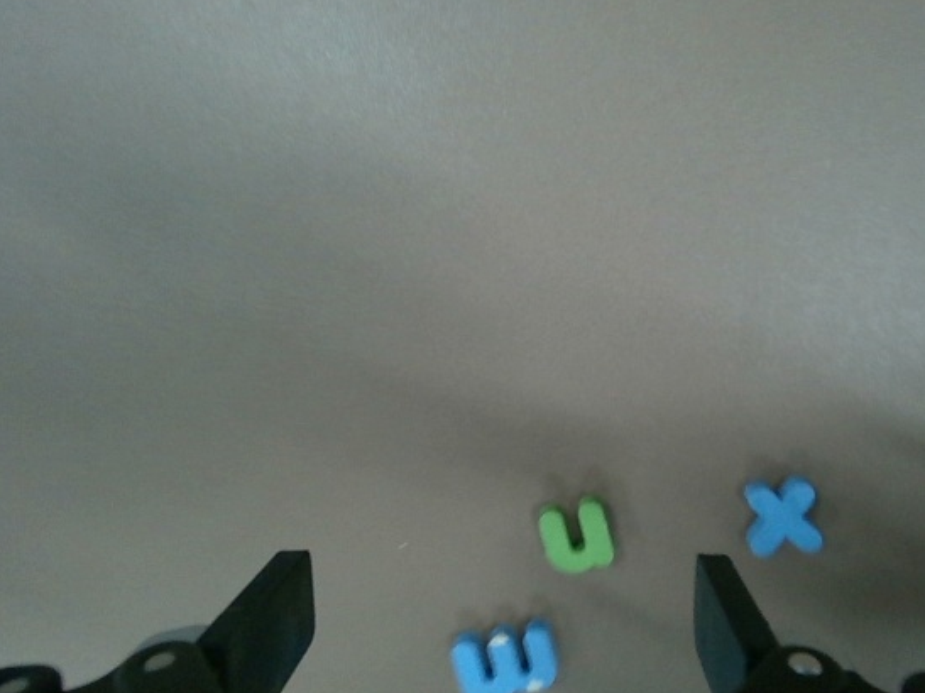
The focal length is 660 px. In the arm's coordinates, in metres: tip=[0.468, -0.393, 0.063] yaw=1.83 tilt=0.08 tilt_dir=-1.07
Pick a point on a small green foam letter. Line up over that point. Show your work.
Small green foam letter: at (567, 556)
Going straight down, the gripper lands at: (531, 495)
Gap right in the image ≈ 0.012 m
Gap up in the image ≈ -0.020 m
Image right, in the arm's axes = (cos(yaw), sin(yaw)) = (cos(1.83), sin(1.83)) = (-0.256, 0.967)
Image up, in the arm's axes = (-sin(yaw), cos(yaw)) = (-0.967, -0.256)
Move = gap right · image right + gap up · image up = 0.012 · (-0.256, 0.967) + (-0.020) · (-0.967, -0.256) = (0.016, 0.017) m
Goal = tip + move = (0.468, -0.393) + (0.016, 0.017) = (0.484, -0.376) m
Distance to move = √(0.016² + 0.017²) = 0.023 m
Lined up before the move (within 0.02 m)? 0.023 ≥ 0.02, so no
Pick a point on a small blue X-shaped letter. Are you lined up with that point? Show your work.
Small blue X-shaped letter: at (782, 521)
Going straight down, the gripper lands at: (531, 495)
Gap right in the image ≈ 0.086 m
Gap up in the image ≈ -0.006 m
Image right, in the arm's axes = (cos(yaw), sin(yaw)) = (cos(1.83), sin(1.83)) = (-0.256, 0.967)
Image up, in the arm's axes = (-sin(yaw), cos(yaw)) = (-0.967, -0.256)
Move = gap right · image right + gap up · image up = 0.086 · (-0.256, 0.967) + (-0.006) · (-0.967, -0.256) = (-0.016, 0.085) m
Goal = tip + move = (0.468, -0.393) + (-0.016, 0.085) = (0.452, -0.308) m
Distance to move = √((-0.016)² + 0.085²) = 0.086 m
Lined up (within 0.02 m)? 0.086 ≥ 0.02, so no
